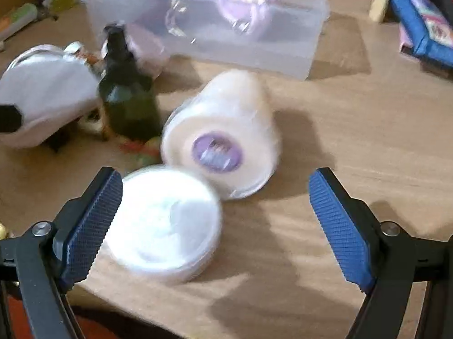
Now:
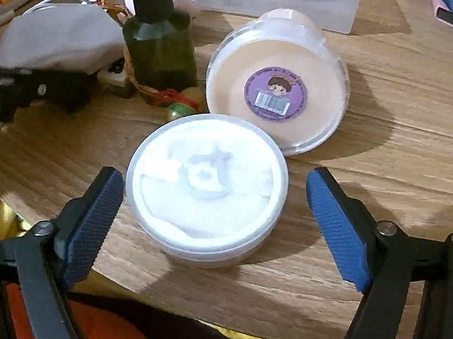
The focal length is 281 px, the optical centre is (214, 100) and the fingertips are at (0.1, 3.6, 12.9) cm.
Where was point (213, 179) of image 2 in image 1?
[165, 217]
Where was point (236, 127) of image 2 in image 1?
[185, 177]
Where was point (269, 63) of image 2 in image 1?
[213, 127]
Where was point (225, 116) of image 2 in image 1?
[177, 168]
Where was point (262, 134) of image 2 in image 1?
[205, 184]
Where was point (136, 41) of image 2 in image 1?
[109, 101]
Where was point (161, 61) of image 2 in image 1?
[130, 117]
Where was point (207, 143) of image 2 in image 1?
[161, 189]
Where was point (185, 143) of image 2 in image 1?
[144, 189]
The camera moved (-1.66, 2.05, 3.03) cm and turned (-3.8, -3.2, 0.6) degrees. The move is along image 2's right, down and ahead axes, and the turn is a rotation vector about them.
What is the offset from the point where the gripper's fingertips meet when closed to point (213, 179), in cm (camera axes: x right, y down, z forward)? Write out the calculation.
Same point in image 1: (165, 217)
Lens distortion: too large to triangulate
Estimated depth: about 10.6 cm
Right of the camera = (x - centre x) * depth / focal length = (213 - 214) * 10.6 / 281 = 0.0 cm
Down from the camera = (y - centre y) * depth / focal length = (179 - 100) * 10.6 / 281 = 3.0 cm
Offset = (right, down, depth) - fingertips = (0.0, 3.0, 10.6) - (0.1, 3.6, 12.9) = (-0.1, -0.6, -2.3) cm
Between the fingers? maybe
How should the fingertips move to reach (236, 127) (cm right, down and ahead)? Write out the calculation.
Same point in image 1: (185, 177)
Lens distortion: small
With the camera's turn undone = (185, 177) rotated by (3.8, 3.2, -0.6) degrees = (202, 157)
Shift in x = 202 - 236 = -34 px
Pixels from centre = 202 - 214 = -12 px
Depth = (focal length * move right - pixels from centre * move ahead) / shift = (281 * (-1.66) - (-12) * 3.03) / (-34) = (-466.46 - (-36.36)) / (-34) = -430.1 / (-34) = 12.7 cm
Right of the camera = (x - centre x) * depth / focal length = (236 - 214) * 12.7 / 281 = 1.0 cm
Down from the camera = (y - centre y) * depth / focal length = (127 - 100) * 12.7 / 281 = 1.2 cm
Offset = (right, down, depth) - fingertips = (1.0, 1.2, 12.7) - (0.1, 3.6, 12.9) = (0.9, -2.4, -0.2) cm
Between the fingers? no
